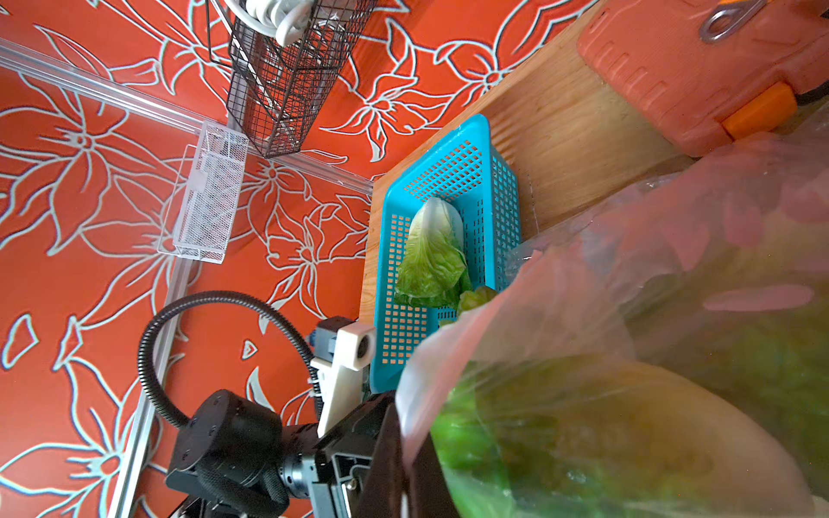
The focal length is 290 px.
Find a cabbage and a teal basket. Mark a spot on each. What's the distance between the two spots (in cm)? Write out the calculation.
Cabbage: pixel (433, 274), depth ≈ 43.1 cm
Teal basket: pixel (462, 173), depth ≈ 46.7 cm
Difference in the image plane ≈ 15.7 cm
Depth difference = 46.7 − 43.1 = 3.6 cm
Total distance = √(difference in the image plane² + depth difference²) = √(15.7² + 3.6²) = 16.1 cm
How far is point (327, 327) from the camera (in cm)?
24.4
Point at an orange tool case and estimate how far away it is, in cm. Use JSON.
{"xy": [718, 90], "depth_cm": 21.8}
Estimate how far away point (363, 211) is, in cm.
94.4
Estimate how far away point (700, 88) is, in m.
0.227
